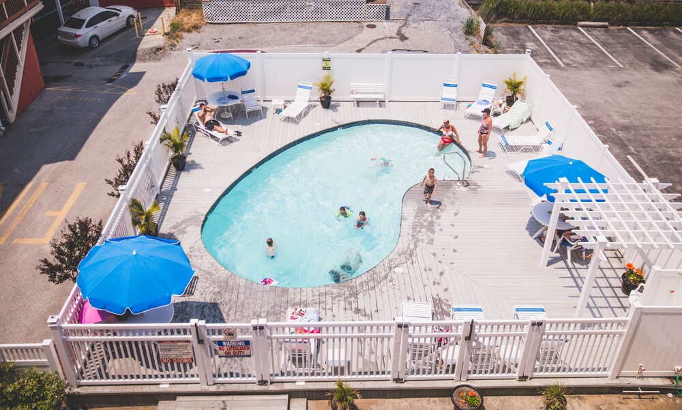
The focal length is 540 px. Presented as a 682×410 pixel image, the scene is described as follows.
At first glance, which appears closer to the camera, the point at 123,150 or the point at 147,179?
the point at 147,179

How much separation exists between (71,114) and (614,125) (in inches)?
761

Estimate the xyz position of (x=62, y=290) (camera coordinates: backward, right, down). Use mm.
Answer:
(-11961, -6151, 1897)

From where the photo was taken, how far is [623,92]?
21594mm

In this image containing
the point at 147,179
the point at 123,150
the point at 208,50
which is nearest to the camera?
the point at 147,179

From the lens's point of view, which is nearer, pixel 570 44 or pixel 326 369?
pixel 326 369

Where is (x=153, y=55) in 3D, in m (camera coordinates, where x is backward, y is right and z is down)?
(-24.50, -8.50, -6.75)

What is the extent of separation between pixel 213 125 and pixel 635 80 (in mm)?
17599

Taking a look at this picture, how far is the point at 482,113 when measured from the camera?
677 inches

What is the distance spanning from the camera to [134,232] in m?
12.2

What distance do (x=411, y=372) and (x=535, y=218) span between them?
5492 mm

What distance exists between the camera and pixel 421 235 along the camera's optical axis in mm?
13156

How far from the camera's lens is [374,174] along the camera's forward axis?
16203 millimetres

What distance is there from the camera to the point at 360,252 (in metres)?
13.4

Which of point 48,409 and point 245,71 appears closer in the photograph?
point 48,409

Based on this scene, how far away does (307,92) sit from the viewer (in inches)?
740

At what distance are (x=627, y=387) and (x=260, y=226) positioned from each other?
8.91 metres

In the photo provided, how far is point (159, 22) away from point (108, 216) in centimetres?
1704

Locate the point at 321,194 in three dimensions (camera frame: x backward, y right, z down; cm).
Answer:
(-1540, -55, -31)

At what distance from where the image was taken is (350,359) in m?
9.12

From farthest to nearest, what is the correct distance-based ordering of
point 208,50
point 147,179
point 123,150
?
point 208,50, point 123,150, point 147,179

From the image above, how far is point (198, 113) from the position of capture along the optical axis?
1723cm

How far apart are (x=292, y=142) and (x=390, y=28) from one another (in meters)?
13.3
